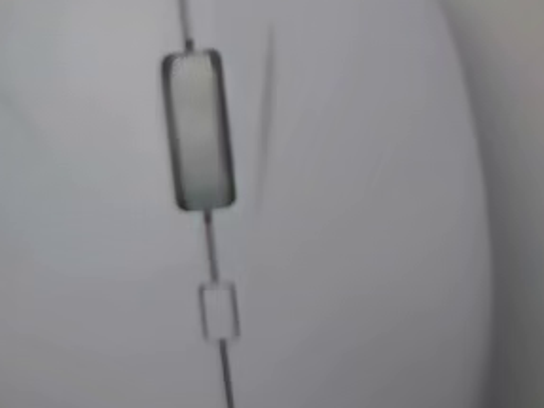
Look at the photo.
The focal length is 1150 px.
Distance of the mouse at 215,245 from the lens (inches)? Format: JSON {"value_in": 4.6}
Is the gap between the camera and pixel 294,272 smaller than 8 inches? Format: JSON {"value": true}
Estimate the real-world distance between pixel 414,82 and the mouse at 215,245. Answer in inches. Format: JSON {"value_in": 1.0}
Depth reading at pixel 131,181 (inches)? Format: JSON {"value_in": 4.6}
Tell me which of pixel 137,188 and pixel 501,202 is more distant from the lens. Format: JSON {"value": "pixel 501,202"}
